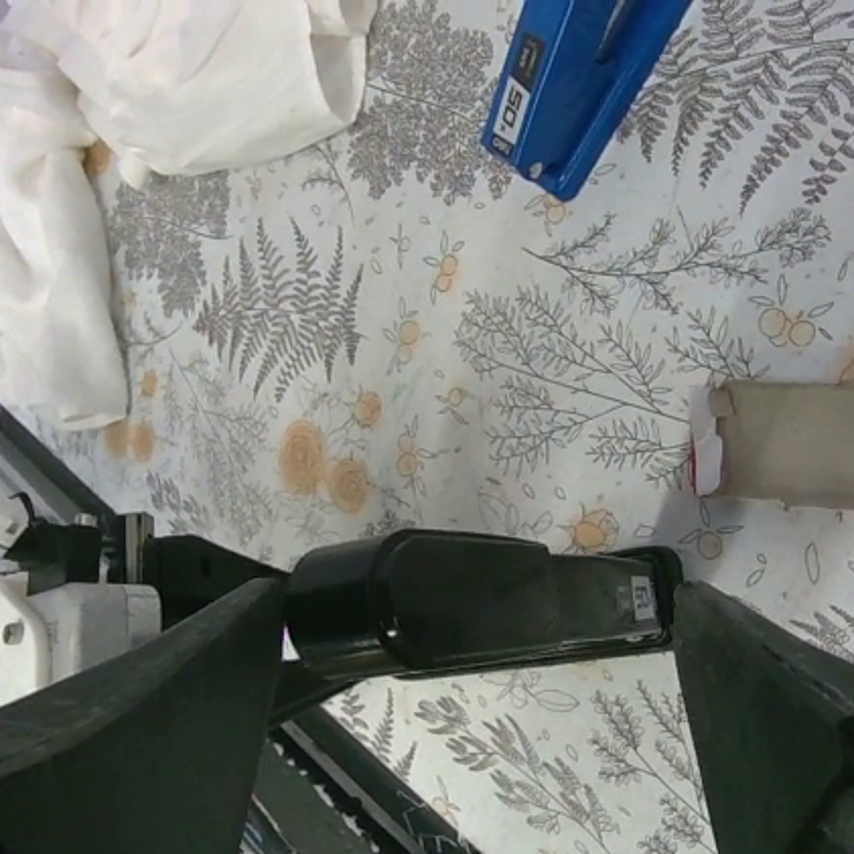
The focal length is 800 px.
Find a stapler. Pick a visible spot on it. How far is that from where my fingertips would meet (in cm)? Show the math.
Where the fingertips would meet: at (478, 595), depth ~ 14.9 cm
Stapler: at (581, 59), depth ~ 27.0 cm
Ahead = object depth - fingertip depth = 27.0 - 14.9 = 12.1 cm
Right of the fingertips ~ 3.5 cm
Down from the fingertips ~ -16.8 cm
Total distance = sqrt(ahead**2 + right**2 + down**2) = sqrt(12.1**2 + 3.5**2 + (-16.8)**2) = 21.0 cm
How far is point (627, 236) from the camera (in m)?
0.293
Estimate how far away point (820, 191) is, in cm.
24.8
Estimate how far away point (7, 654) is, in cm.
19.4
